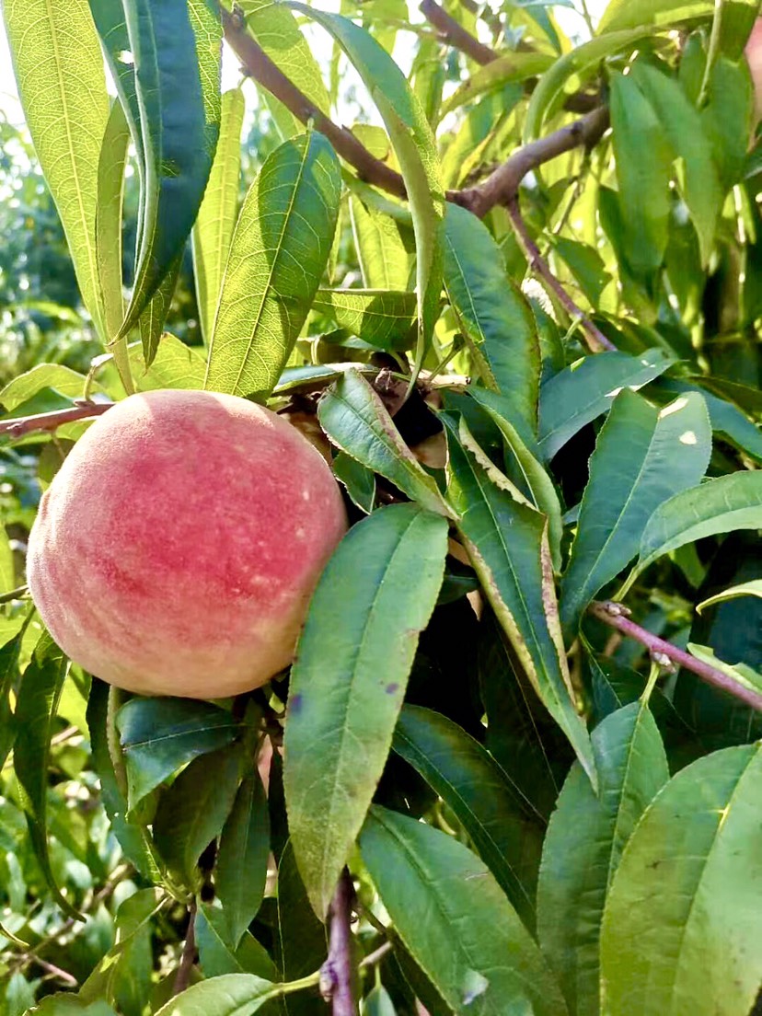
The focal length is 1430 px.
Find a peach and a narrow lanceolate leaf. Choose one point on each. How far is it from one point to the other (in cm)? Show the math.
Peach: at (183, 543), depth ≈ 33.5 cm
Narrow lanceolate leaf: at (353, 682), depth ≈ 31.1 cm
Offset across the image ≈ 5.0 cm
Depth offset = 33.5 - 31.1 = 2.4 cm
Straight-line distance = sqrt(offset across the image^2 + depth offset^2) = sqrt(5.0^2 + 2.4^2) = 5.5 cm
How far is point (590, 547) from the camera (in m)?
0.353
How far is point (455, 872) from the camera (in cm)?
31.7
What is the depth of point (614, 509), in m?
0.360
